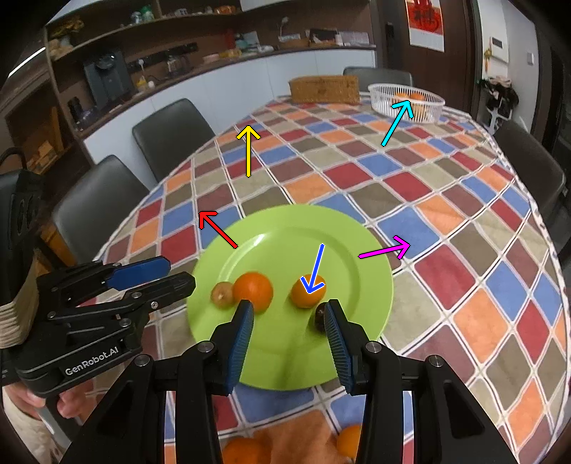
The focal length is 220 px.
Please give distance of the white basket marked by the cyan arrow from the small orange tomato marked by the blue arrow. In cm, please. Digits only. 60.8
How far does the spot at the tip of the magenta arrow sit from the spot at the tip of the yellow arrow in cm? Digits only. 57.5
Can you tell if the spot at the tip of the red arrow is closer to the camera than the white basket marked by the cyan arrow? yes
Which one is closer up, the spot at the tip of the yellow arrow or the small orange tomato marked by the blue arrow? small orange tomato marked by the blue arrow
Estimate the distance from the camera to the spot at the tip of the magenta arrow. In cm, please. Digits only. 24.3
